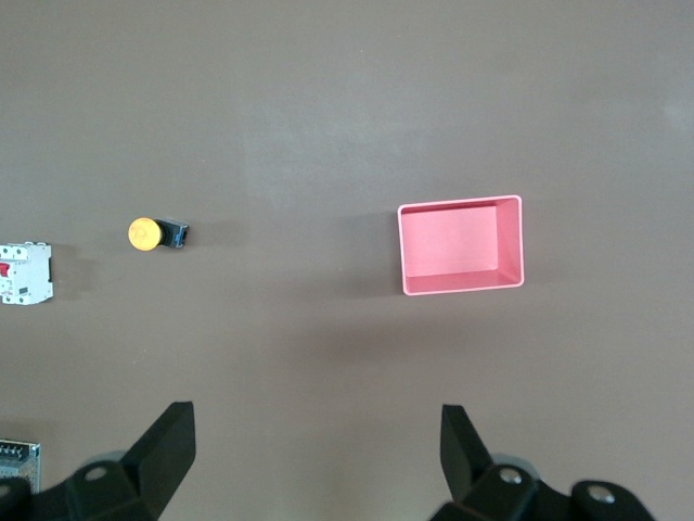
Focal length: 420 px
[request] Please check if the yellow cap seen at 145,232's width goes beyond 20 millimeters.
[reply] Yes
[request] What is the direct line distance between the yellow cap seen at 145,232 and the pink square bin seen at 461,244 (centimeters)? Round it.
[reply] About 39 centimeters
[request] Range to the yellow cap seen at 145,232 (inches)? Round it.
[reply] About 19 inches
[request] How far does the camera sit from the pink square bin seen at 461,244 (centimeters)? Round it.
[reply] About 56 centimeters
